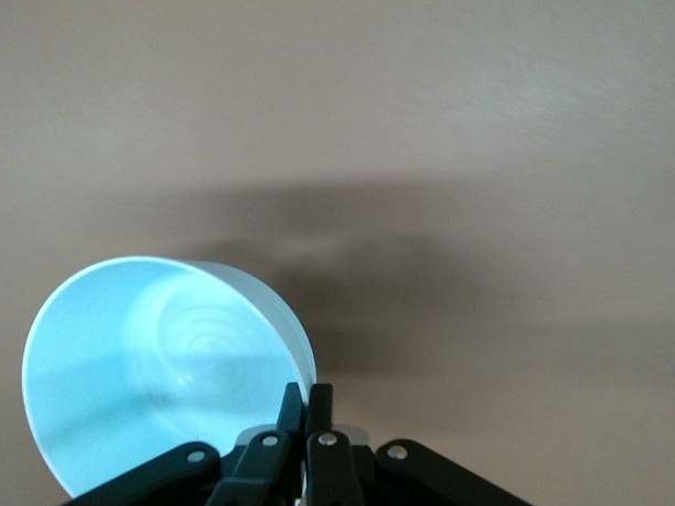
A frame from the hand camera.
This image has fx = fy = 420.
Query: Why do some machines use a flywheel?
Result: A flywheel stores rotational energy and helps keep the machine's speed steady.
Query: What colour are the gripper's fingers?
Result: Black
Query: How far do you reckon the blue bowl located at (160, 372) is from pixel (321, 48)? [mm]
Result: 177 millimeters.
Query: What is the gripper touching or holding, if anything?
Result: It seems to be gripping the rim of a round, open container.
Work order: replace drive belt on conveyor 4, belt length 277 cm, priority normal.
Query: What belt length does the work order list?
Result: The work order lists a belt length of 277 cm.
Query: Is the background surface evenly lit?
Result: No, there is a soft dark shadow across the middle and a brighter patch at the upper right.
Query: What's the range from the camera to pixel (556, 369)? [mm]
Result: 214 millimeters.
